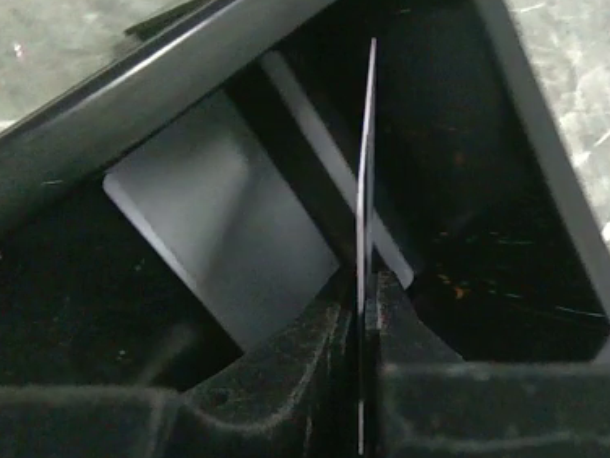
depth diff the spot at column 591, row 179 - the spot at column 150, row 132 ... 7.0 inches
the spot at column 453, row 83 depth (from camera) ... 5.1 inches
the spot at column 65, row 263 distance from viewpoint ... 6.0 inches
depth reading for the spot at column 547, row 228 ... 5.5 inches
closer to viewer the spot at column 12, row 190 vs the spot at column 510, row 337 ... the spot at column 12, row 190
